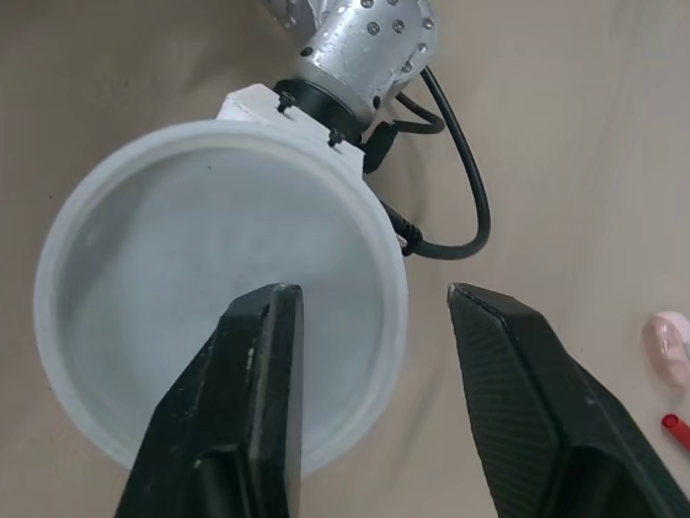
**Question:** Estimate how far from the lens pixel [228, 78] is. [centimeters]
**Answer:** Roughly 25.9 cm.

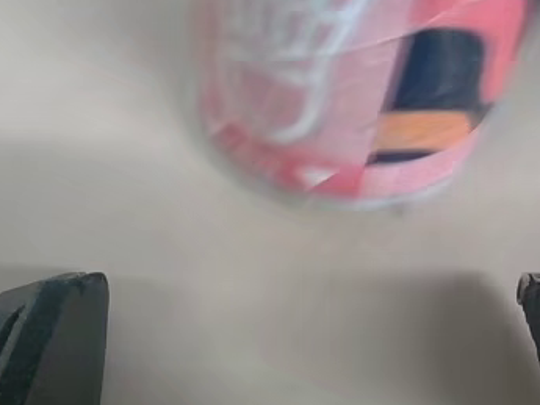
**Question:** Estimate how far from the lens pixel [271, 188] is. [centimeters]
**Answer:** Roughly 12.3 cm.

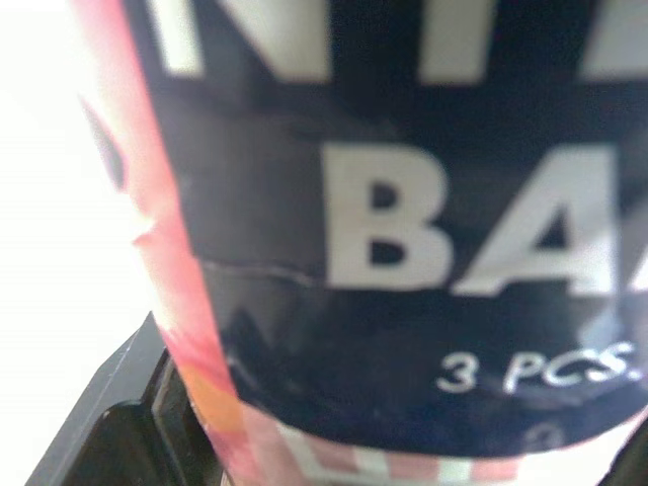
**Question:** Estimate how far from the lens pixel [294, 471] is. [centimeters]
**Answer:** Roughly 6.3 cm.

